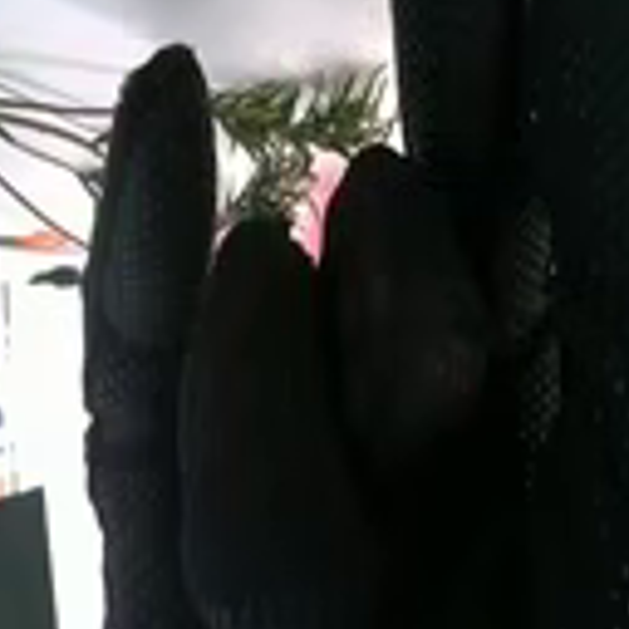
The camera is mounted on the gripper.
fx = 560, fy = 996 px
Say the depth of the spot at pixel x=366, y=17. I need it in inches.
5.5 in.

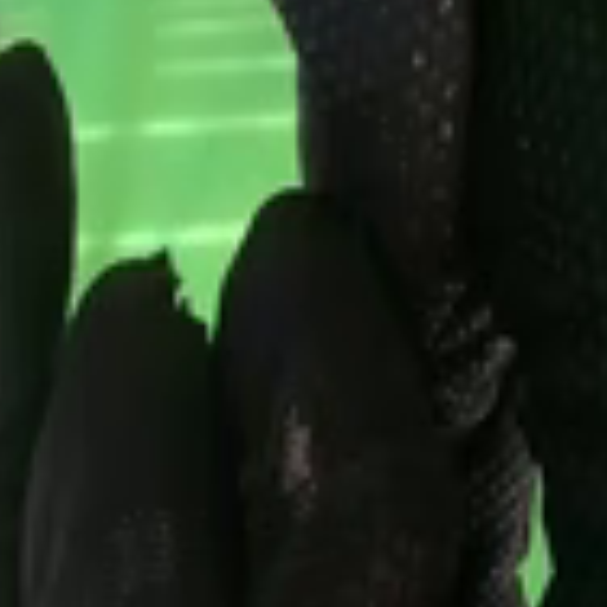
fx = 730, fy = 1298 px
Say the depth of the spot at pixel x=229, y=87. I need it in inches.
47.0 in.

